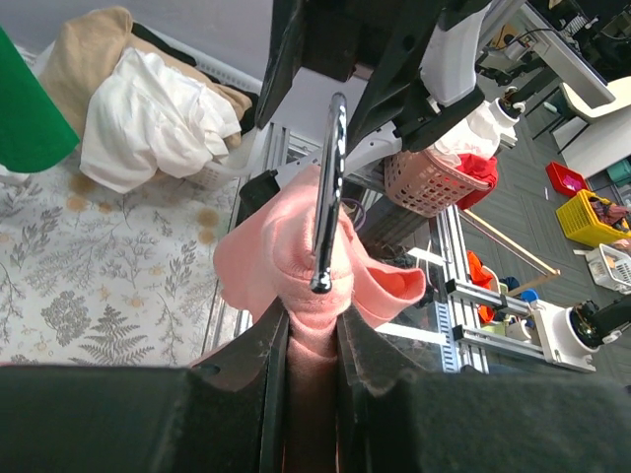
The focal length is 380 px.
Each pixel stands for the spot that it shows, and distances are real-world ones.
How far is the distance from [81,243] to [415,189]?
2.189 ft

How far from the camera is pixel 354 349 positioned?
8.3cm

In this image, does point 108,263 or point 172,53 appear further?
point 172,53

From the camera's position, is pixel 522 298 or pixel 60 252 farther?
pixel 522 298

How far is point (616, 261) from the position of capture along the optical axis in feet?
10.488

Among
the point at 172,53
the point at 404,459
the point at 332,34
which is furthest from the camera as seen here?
the point at 172,53

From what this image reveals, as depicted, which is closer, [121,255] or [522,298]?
[121,255]

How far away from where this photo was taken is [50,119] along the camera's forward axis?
0.407 metres

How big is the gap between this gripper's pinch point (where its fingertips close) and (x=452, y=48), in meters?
0.405

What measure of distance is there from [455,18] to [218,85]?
0.491m

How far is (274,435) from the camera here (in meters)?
0.071

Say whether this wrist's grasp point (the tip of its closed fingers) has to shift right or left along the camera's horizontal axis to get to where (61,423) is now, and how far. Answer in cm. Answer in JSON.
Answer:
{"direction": "left", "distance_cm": 1.7}

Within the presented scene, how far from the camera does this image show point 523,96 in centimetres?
127.8

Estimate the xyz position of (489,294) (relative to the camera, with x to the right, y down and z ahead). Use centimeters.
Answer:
(40.9, 12.5, 90.9)

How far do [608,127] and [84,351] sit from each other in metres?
4.674

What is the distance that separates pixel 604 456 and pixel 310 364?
84 millimetres

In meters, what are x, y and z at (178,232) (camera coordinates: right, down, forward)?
(-0.236, -0.017, 0.649)

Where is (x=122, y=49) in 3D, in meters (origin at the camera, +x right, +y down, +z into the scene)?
(-0.281, -0.277, 0.546)

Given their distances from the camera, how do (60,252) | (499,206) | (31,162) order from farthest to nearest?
(499,206) > (60,252) > (31,162)

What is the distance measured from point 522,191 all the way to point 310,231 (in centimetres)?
356.0

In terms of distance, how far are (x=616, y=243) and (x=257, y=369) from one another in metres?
4.113

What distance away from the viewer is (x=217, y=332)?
1.953ft

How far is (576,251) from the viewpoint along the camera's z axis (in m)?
3.145

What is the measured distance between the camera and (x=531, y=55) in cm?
98.0

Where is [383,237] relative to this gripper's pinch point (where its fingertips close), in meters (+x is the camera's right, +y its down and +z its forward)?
(0.170, -0.028, 0.832)

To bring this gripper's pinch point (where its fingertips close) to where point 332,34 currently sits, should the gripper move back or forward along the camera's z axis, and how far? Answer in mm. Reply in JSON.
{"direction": "forward", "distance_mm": 121}

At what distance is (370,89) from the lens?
0.246m
